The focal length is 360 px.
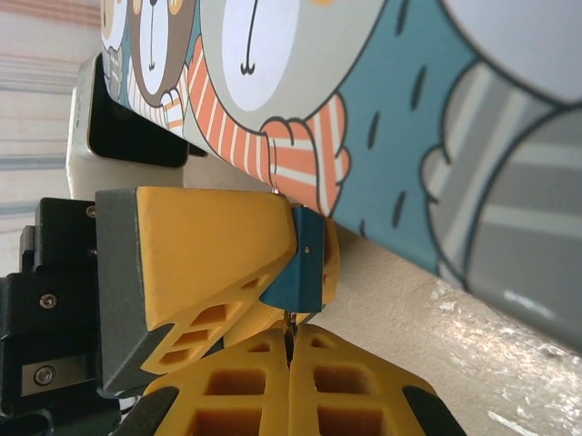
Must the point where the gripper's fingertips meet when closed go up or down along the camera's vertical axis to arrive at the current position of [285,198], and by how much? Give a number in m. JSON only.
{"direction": "up", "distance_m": 0.038}

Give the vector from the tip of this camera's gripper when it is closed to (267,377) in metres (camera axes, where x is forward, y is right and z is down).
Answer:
(-0.025, -0.005, -0.003)

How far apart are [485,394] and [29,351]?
0.14 meters

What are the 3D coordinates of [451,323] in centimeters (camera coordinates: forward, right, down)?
(11.3, 5.1, 3.4)

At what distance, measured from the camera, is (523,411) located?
98 mm

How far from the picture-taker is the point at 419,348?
12.4 centimetres

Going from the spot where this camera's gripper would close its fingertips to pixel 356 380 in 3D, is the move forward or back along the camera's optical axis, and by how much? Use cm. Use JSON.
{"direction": "back", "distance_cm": 2.1}

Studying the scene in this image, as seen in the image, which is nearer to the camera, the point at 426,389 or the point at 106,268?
the point at 426,389

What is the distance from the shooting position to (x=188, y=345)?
9.4 cm

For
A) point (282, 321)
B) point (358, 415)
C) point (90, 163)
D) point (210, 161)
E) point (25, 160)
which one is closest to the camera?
point (358, 415)

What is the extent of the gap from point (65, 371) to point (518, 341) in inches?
5.41

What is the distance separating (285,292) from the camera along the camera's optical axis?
0.08 m

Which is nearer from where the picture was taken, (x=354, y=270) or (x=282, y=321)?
(x=282, y=321)

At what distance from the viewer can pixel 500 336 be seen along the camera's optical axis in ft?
0.33

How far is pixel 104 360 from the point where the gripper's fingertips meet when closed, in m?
0.05

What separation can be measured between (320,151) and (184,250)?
0.155 feet

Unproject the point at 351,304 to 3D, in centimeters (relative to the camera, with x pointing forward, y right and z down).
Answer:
(15.0, 2.6, 3.7)

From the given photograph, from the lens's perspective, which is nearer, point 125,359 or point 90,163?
point 125,359

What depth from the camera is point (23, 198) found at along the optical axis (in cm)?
55.2

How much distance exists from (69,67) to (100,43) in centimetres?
6.3

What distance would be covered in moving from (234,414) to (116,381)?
0.05m

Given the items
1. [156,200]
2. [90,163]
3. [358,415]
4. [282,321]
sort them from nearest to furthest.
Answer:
[358,415], [156,200], [282,321], [90,163]

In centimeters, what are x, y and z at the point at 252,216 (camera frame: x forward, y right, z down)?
(8.1, -0.8, 0.0)

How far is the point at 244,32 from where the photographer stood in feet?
0.17

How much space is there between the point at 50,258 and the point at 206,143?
0.271 ft

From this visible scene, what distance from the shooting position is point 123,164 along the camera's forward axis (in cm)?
14.3

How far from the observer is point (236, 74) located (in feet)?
0.18
